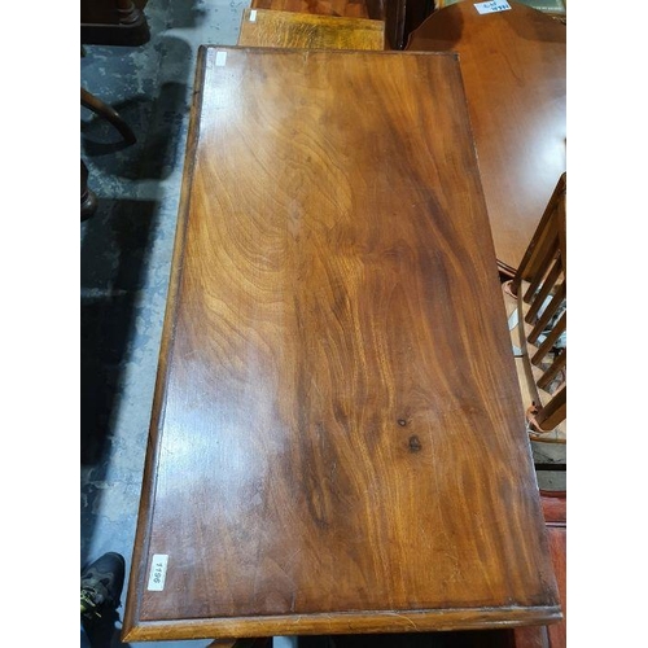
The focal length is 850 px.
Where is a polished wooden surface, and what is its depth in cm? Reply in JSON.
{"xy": [336, 368], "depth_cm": 132.1}
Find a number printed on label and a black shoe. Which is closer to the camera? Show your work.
Number printed on label: at (158, 572), depth ≈ 117.7 cm
Black shoe: at (101, 594), depth ≈ 174.8 cm
Compare the depths: 117.7 < 174.8
Closer to the camera: number printed on label
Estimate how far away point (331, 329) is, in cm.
135.2
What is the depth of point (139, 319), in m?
2.17
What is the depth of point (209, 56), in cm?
163.6
